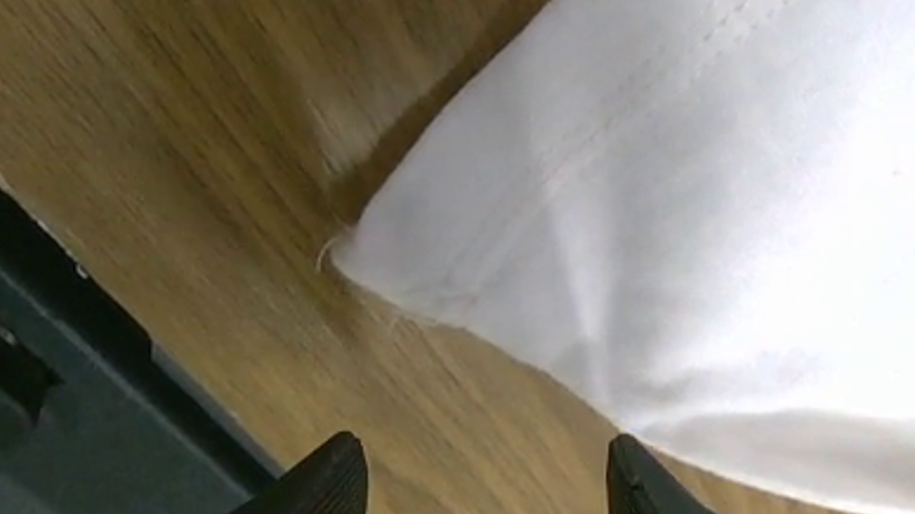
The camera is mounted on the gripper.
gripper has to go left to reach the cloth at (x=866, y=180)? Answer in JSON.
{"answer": false}
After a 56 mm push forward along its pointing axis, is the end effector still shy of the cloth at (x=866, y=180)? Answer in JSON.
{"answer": false}
